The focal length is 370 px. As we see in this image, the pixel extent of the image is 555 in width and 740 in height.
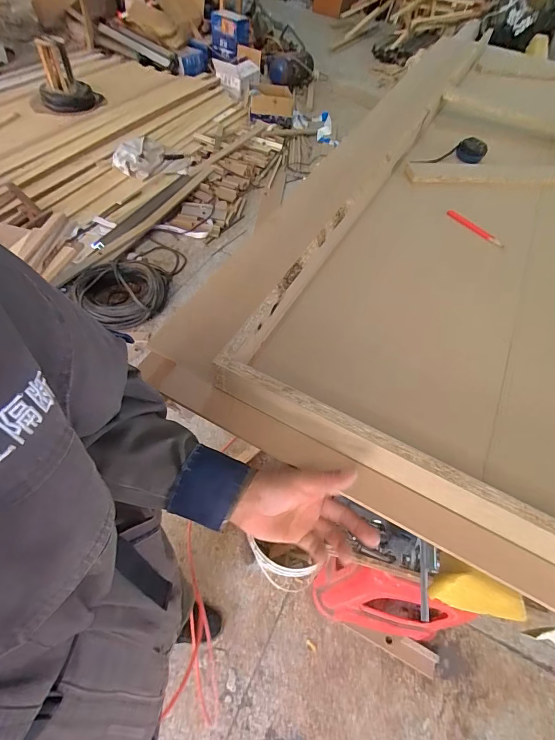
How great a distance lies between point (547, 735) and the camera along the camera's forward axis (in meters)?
1.135

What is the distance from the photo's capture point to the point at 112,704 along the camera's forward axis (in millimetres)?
387

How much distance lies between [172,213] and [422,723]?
110.93 inches

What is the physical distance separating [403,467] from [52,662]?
33.8cm

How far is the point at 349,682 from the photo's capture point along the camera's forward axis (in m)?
1.169

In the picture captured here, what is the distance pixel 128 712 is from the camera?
0.419 m

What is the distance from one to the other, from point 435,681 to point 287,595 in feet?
1.703

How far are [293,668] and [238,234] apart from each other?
7.370ft

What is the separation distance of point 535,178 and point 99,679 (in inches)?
47.58

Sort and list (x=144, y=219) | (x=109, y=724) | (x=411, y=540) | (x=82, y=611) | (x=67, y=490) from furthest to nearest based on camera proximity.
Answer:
(x=144, y=219), (x=411, y=540), (x=109, y=724), (x=82, y=611), (x=67, y=490)

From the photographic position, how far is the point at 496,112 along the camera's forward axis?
1.024m

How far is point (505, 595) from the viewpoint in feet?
1.456

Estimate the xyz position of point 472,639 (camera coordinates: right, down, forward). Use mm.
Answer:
(655, 907, 1254)

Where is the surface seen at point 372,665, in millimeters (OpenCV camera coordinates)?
(303, 945, 1195)

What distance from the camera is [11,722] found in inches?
8.74

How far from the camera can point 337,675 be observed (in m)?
1.176

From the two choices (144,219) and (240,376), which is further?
(144,219)

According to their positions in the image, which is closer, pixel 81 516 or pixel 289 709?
pixel 81 516

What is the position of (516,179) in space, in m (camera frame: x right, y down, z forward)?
(0.560, -0.446, 0.874)

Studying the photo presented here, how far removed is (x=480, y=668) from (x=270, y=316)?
1.431 m

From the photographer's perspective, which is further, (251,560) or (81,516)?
(251,560)

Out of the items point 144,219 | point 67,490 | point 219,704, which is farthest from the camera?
point 144,219

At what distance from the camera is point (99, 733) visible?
368 millimetres
